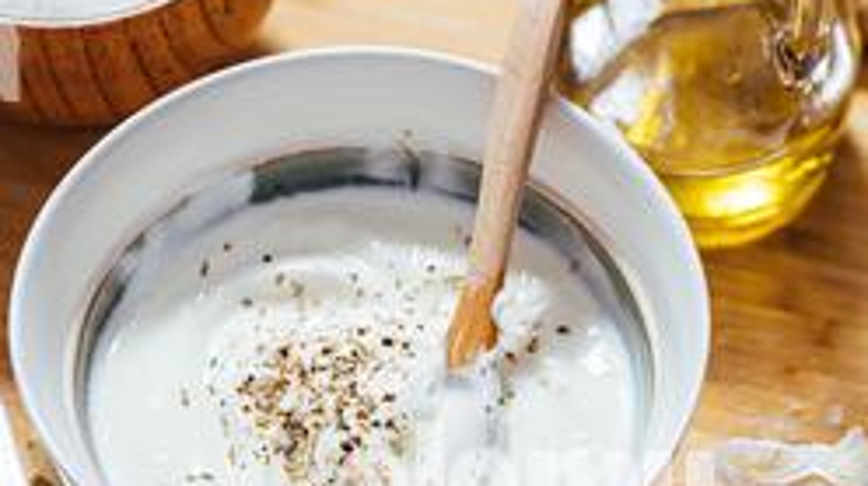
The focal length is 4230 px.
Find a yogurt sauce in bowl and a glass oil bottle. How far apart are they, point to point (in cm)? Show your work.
Yogurt sauce in bowl: at (358, 389), depth ≈ 97.5 cm
Glass oil bottle: at (712, 15), depth ≈ 103.6 cm
Difference across the image ≈ 12.6 cm
Depth difference = 103.6 − 97.5 = 6.1 cm
Distance = √(difference across the image² + depth difference²) = √(12.6² + 6.1²) = 14.0 cm
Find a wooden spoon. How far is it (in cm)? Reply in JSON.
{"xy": [505, 173], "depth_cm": 97.9}
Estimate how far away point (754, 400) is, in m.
1.023
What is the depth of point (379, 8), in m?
1.099
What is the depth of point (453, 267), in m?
1.001
